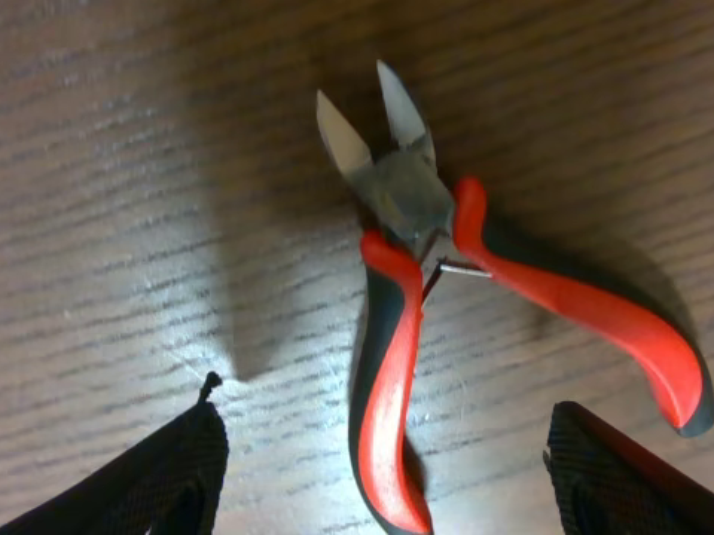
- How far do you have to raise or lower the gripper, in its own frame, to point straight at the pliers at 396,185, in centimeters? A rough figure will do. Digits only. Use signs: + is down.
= -5
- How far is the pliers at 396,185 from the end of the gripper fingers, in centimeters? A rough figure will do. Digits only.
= 5
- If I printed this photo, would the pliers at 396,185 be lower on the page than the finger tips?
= no
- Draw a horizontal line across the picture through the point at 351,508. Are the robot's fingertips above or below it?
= above
